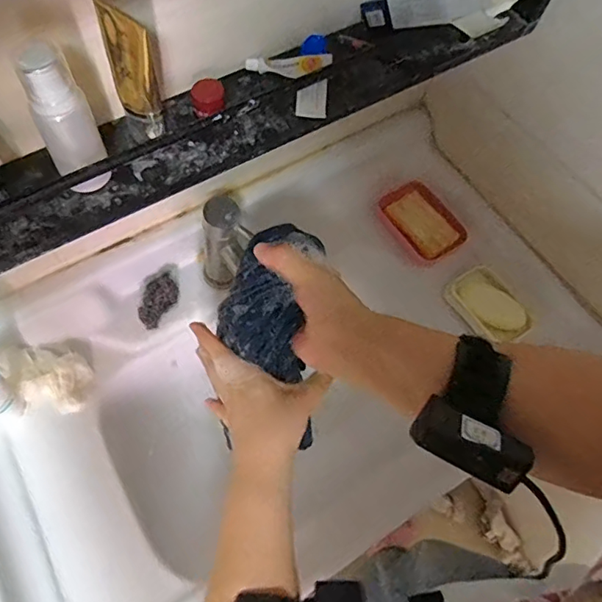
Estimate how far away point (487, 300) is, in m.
0.726
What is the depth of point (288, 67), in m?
0.515
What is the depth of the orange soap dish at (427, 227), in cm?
79.2
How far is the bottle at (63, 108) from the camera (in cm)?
41.2
